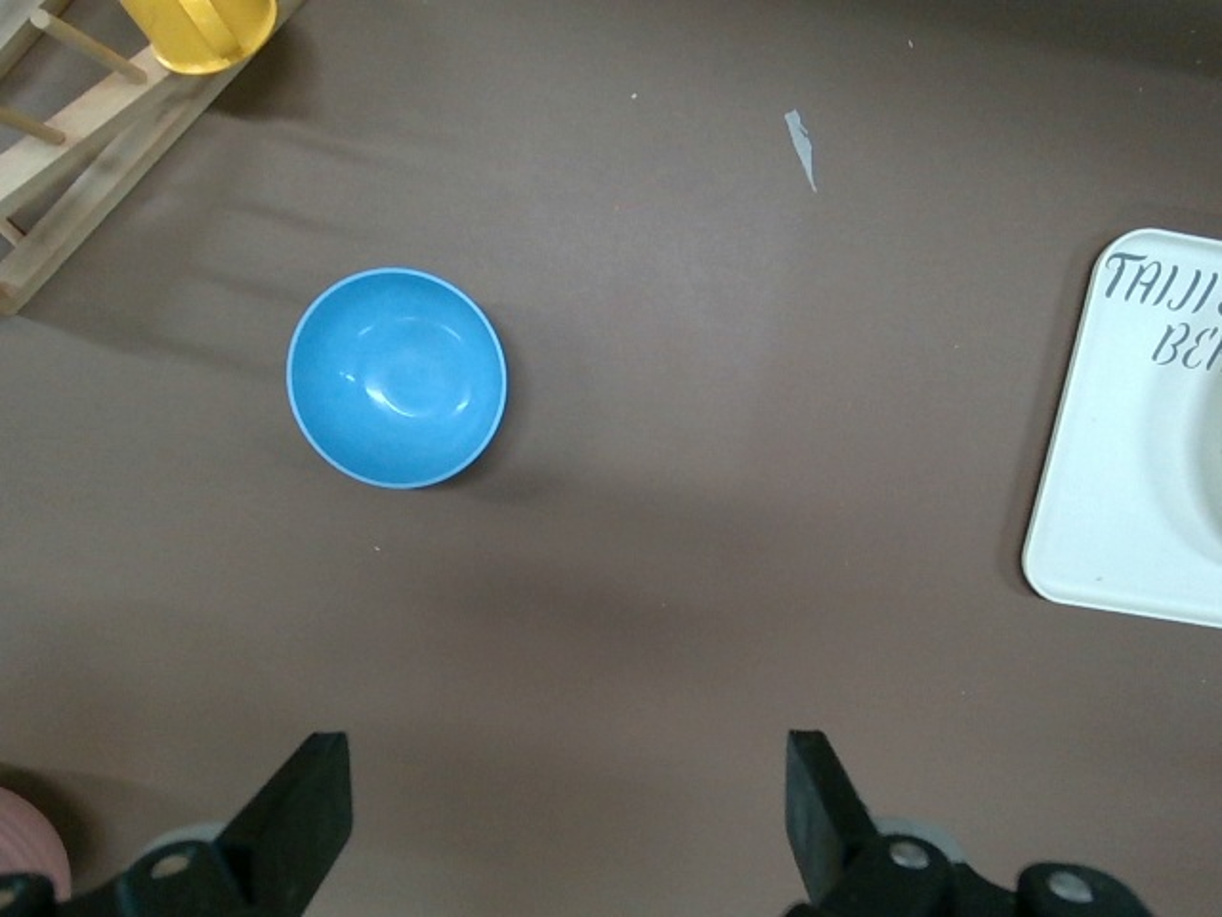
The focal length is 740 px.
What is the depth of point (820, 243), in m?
0.500
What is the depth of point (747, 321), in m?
0.507
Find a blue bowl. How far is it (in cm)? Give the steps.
Location: (396, 362)
Endpoints: (317, 299), (475, 457)
Span in pixels = sqrt((475 - 317)^2 + (457 - 299)^2) = 223 px
True span: about 13.6 cm
Distance = focal length * true span / span in pixels = 740 * 13.6 / 223 = 45.1 cm
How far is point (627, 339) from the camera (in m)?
0.507
